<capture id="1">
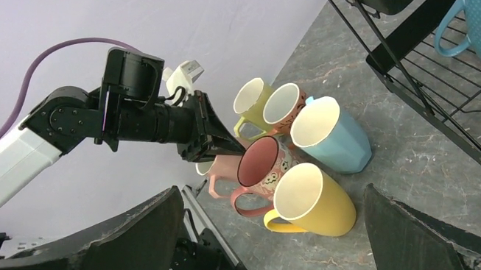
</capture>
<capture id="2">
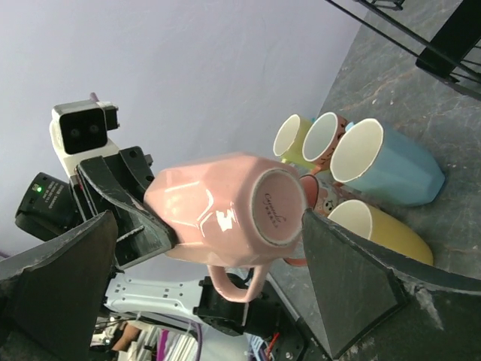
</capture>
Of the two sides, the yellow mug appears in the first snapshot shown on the right.
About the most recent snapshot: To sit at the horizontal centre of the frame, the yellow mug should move left.
